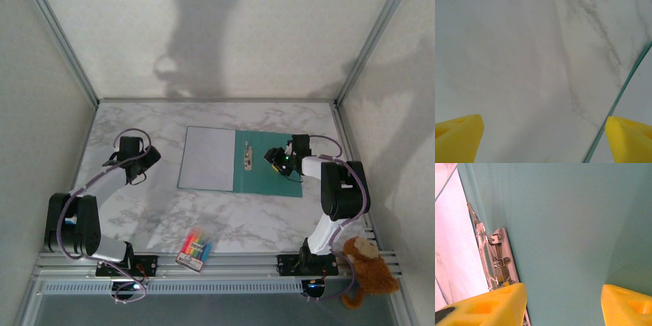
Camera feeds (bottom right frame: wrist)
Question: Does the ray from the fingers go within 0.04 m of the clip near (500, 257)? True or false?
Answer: false

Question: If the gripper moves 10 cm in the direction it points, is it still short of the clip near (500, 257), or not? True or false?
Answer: false

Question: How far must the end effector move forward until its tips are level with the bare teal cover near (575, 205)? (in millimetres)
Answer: 24 mm

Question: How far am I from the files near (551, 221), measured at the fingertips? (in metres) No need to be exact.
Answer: 0.05 m

